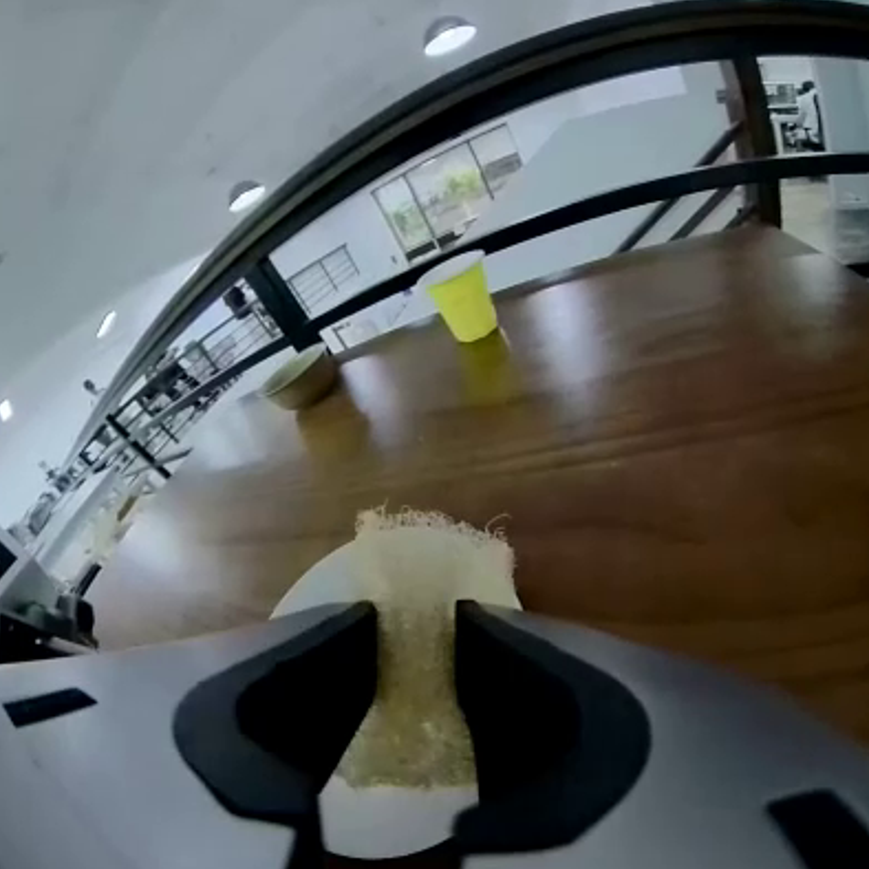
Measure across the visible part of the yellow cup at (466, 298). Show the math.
Real size ≈ 5.5 cm
Endpoints: (435, 309), (487, 291)
Size in pixels = √((487 - 435)² + (309 - 291)²) = 55 px
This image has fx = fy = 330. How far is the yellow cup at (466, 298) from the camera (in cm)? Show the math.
Distance from the camera = focal length · real size / size in pixels = 330 · 5.5 / 55 = 33.0 cm
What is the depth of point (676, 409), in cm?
16.6
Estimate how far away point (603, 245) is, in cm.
157.9
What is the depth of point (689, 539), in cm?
11.6
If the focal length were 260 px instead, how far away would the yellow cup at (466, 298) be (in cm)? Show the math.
Distance from the camera = focal length · real size / size in pixels = 260 · 5.5 / 55 = 26.0 cm
